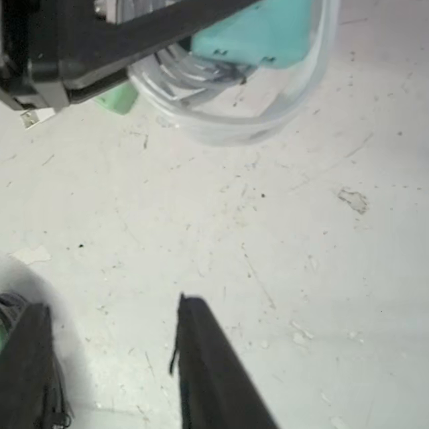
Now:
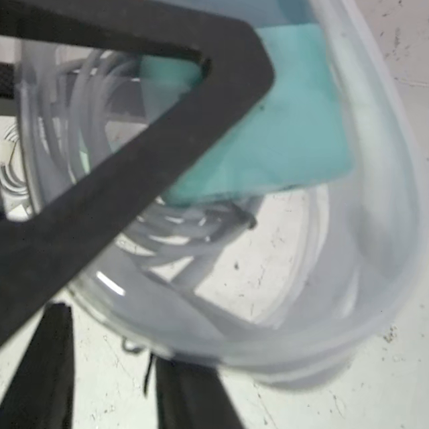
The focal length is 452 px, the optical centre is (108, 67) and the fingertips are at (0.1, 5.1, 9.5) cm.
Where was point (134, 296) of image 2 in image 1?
[162, 96]
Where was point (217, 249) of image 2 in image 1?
[219, 88]
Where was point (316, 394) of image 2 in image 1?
[293, 253]
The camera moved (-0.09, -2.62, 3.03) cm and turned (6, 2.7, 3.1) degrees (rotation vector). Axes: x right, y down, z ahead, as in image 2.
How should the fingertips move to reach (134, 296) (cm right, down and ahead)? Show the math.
Same point in image 1: (162, 96)
Lens distortion: small, but non-square pixels can throw off triangulation
Depth: about 9.0 cm
Right of the camera: about 0.5 cm
Down from the camera: about 4.3 cm
From the fingertips = (right, down, depth) - fingertips = (0.5, 4.3, 9.0) - (0.1, 5.1, 9.5) = (0.4, -0.8, -0.5) cm
Would closing now pinch that exact spot? yes
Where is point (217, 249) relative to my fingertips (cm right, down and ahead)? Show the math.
Same point in image 1: (219, 88)
Lens distortion: small, but non-square pixels can throw off triangulation
Depth: about 10.8 cm
Right of the camera: about 2.6 cm
Down from the camera: about 4.1 cm
From the fingertips = (right, down, depth) - fingertips = (2.6, 4.1, 10.8) - (0.1, 5.1, 9.5) = (2.5, -1.0, 1.3) cm
Would closing now pinch that exact spot? no
